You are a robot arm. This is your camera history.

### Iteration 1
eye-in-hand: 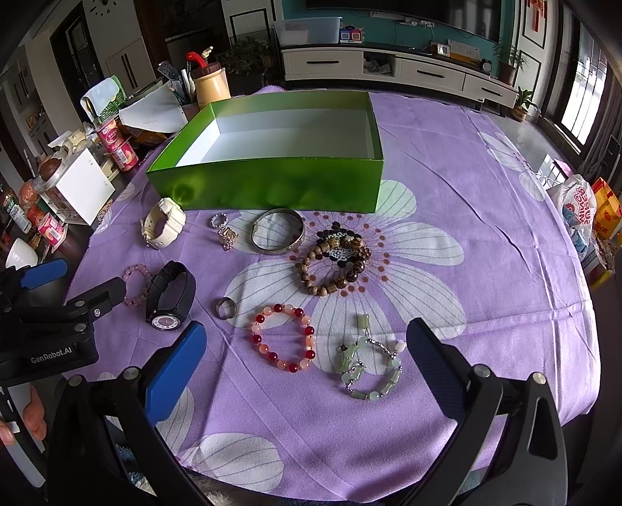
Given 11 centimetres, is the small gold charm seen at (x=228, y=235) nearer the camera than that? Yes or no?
No
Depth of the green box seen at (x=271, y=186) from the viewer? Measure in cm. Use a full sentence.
From the lens, the green box seen at (x=271, y=186) is about 24.2 centimetres away.
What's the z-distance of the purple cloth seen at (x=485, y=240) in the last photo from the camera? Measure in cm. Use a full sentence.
The estimated depth of the purple cloth seen at (x=485, y=240) in the last photo from the camera is 22.9 centimetres.
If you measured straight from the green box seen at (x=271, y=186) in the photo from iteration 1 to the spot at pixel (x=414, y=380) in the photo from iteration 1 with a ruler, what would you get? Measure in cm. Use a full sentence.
The distance separating the green box seen at (x=271, y=186) in the photo from iteration 1 and the spot at pixel (x=414, y=380) in the photo from iteration 1 is roughly 22.9 centimetres.

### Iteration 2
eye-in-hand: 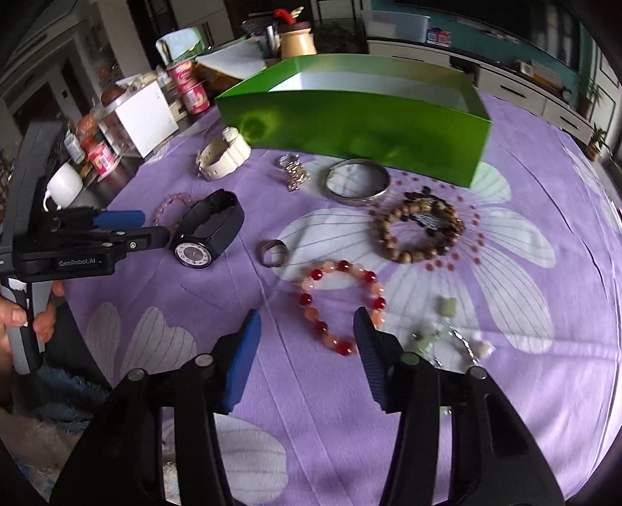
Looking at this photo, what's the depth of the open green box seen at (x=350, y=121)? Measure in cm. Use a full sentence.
The open green box seen at (x=350, y=121) is at a depth of 18.5 centimetres.
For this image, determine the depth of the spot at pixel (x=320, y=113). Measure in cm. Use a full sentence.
The range from the camera to the spot at pixel (x=320, y=113) is 19.0 centimetres.
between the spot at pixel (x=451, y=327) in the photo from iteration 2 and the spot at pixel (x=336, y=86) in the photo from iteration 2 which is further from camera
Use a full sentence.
When the spot at pixel (x=451, y=327) in the photo from iteration 2 and the spot at pixel (x=336, y=86) in the photo from iteration 2 are compared by camera distance, the farther is the spot at pixel (x=336, y=86) in the photo from iteration 2.
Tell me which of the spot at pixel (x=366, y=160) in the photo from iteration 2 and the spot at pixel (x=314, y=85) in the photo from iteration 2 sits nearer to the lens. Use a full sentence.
Of the spot at pixel (x=314, y=85) in the photo from iteration 2 and the spot at pixel (x=366, y=160) in the photo from iteration 2, the one nearer the lens is the spot at pixel (x=366, y=160) in the photo from iteration 2.
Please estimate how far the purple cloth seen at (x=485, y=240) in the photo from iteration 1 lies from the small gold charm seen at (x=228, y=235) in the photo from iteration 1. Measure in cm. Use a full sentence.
Going straight from the purple cloth seen at (x=485, y=240) in the photo from iteration 1 to the small gold charm seen at (x=228, y=235) in the photo from iteration 1 covers 30.0 centimetres.
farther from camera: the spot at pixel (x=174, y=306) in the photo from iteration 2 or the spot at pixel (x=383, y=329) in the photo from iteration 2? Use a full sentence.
Comparing how far the spot at pixel (x=174, y=306) in the photo from iteration 2 and the spot at pixel (x=383, y=329) in the photo from iteration 2 are from the camera, the farther is the spot at pixel (x=174, y=306) in the photo from iteration 2.
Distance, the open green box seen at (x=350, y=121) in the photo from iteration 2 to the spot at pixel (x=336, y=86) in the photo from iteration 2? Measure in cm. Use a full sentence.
The distance of the open green box seen at (x=350, y=121) in the photo from iteration 2 from the spot at pixel (x=336, y=86) in the photo from iteration 2 is about 22.0 centimetres.
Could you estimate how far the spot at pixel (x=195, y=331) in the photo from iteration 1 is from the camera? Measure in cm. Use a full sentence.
The camera sees the spot at pixel (x=195, y=331) in the photo from iteration 1 at a depth of 9.8 centimetres.
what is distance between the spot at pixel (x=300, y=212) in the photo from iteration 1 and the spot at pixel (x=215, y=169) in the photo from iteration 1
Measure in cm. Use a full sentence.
Measured in 3D, the distance from the spot at pixel (x=300, y=212) in the photo from iteration 1 to the spot at pixel (x=215, y=169) in the photo from iteration 1 is 10.7 centimetres.
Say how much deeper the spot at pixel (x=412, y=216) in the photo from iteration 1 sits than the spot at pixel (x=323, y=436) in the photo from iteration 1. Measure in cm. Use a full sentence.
The additional distance from the camera to the spot at pixel (x=412, y=216) in the photo from iteration 1, beyond the spot at pixel (x=323, y=436) in the photo from iteration 1, is 10.9 centimetres.
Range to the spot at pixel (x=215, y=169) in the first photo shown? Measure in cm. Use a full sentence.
The spot at pixel (x=215, y=169) in the first photo shown has a depth from the camera of 22.7 centimetres.
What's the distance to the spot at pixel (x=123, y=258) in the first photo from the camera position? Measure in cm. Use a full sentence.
The camera's distance to the spot at pixel (x=123, y=258) in the first photo comes out to 25.8 centimetres.
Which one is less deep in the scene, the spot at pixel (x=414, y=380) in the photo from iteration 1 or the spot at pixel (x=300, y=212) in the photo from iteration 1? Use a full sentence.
Measured from the camera, the closer of the spot at pixel (x=414, y=380) in the photo from iteration 1 and the spot at pixel (x=300, y=212) in the photo from iteration 1 is the spot at pixel (x=414, y=380) in the photo from iteration 1.
